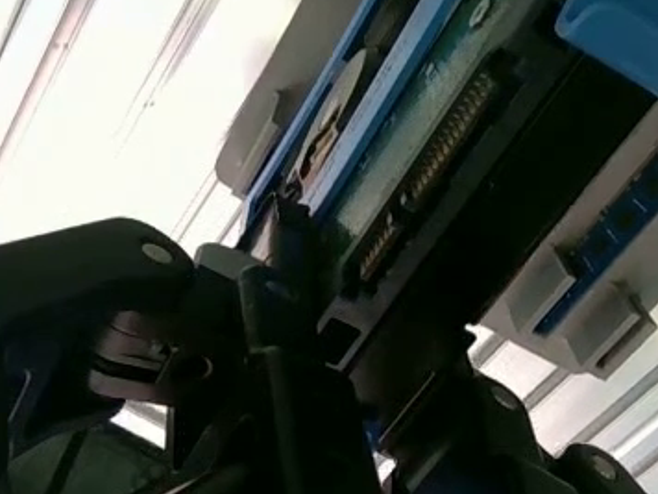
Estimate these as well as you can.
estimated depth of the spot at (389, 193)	12.3 cm
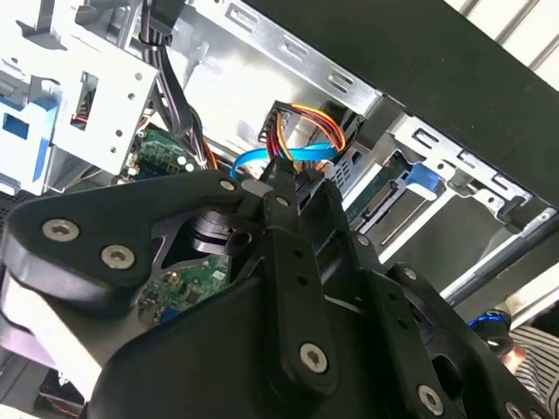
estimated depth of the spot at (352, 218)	20.1 cm
